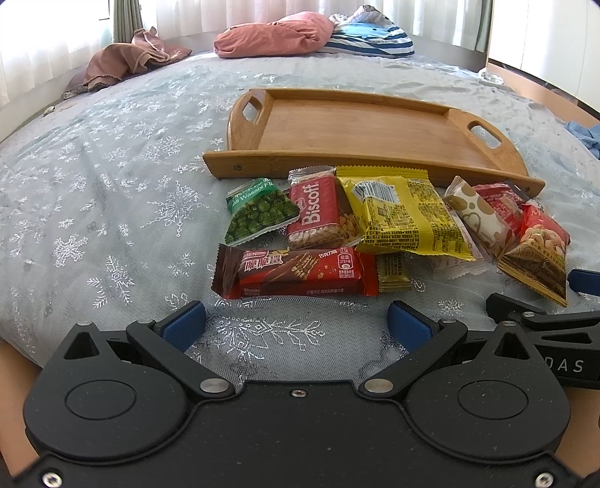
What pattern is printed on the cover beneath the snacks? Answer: It has a pattern of white snowflakes.
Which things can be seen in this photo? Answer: Snack packets, a wooden tray, a patterned cover, bunched fabrics, curtains and a black gripper are in view.
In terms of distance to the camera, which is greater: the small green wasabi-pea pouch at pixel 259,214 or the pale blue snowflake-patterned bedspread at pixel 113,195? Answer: The pale blue snowflake-patterned bedspread.
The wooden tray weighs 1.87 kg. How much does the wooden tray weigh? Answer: The wooden tray weighs 1.87 kg.
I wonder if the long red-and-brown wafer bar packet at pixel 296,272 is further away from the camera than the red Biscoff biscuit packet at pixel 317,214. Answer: No.
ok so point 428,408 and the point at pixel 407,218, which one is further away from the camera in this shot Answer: The point at pixel 407,218.
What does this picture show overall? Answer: A black robotic gripper faces a group of packaged snacks and a wooden tray with handles, all resting on a large covered surface with folded or bunched fabric at the far end.
